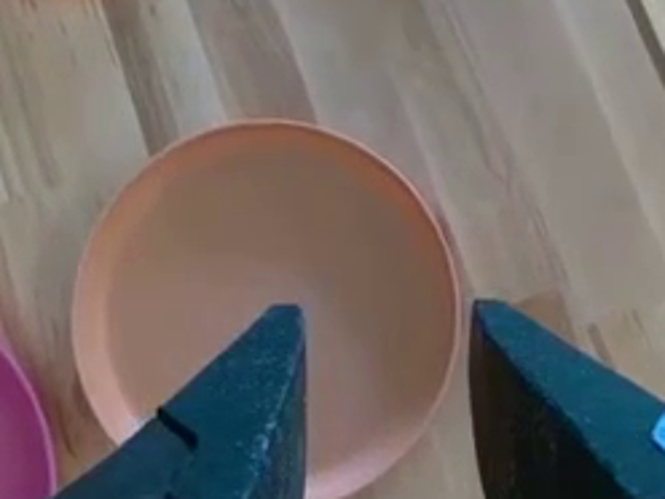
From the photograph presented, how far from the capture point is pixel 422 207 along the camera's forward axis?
41.8 cm

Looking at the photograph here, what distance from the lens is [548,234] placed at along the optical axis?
1.409ft

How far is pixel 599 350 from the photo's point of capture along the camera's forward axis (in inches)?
16.67

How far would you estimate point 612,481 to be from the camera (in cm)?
6.7

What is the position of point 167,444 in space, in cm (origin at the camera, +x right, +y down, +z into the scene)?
(-1.3, 1.5, 6.9)

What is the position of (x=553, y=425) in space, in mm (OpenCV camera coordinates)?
(19, 15, 77)

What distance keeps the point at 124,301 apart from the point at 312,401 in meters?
0.11

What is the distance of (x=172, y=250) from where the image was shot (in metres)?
0.44

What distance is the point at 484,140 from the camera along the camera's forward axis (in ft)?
1.43

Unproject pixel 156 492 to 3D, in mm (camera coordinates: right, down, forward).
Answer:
(-13, 17, 63)

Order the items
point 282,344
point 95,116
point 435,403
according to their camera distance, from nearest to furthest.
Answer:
point 282,344
point 435,403
point 95,116

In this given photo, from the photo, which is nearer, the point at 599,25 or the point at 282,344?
the point at 282,344

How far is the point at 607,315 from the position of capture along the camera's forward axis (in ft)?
1.39

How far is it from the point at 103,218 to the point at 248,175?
75 millimetres

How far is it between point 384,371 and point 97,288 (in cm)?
14.8

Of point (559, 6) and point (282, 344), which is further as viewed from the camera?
point (559, 6)

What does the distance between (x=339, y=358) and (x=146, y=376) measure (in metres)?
0.10

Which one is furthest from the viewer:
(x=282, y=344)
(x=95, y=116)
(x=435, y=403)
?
(x=95, y=116)

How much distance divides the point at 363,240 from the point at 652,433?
362 millimetres

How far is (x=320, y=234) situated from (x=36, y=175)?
154 millimetres

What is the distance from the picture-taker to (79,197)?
44.8 centimetres

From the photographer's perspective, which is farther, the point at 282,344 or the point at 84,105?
the point at 84,105

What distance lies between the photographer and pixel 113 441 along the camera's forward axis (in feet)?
1.39
